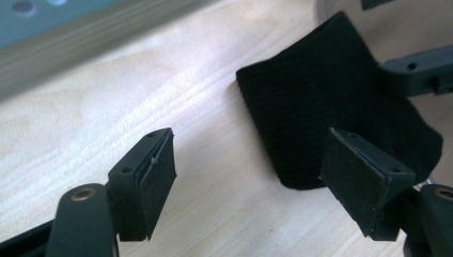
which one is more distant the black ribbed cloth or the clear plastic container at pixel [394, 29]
The clear plastic container

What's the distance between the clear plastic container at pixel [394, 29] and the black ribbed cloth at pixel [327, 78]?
4.7 inches

